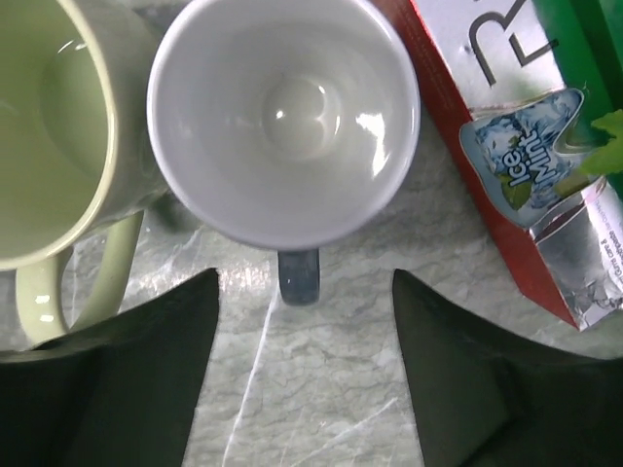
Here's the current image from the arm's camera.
1. Answer right or left: which side of the pale green mug at <58, 127> is the gripper on in the image?
Right.
2. which way does the red mint box at <487, 146> need to move to get to the dark grey-blue handle at <299, 275>? left or right?
Left.
3. Ignoring horizontal offset, is the red mint box at <487, 146> down or up from the dark grey-blue handle at <299, 275> in the frame?
Up.
4. Moving forward 4 cm, would the gripper's fingertips go farther than the pale green mug at <58, 127>? Return a boolean.
False
5. The pale green mug at <58, 127> doesn't move. Which direction in the frame, up or down, does the dark grey-blue handle at <299, 275> have to travel to reach it?
Up.
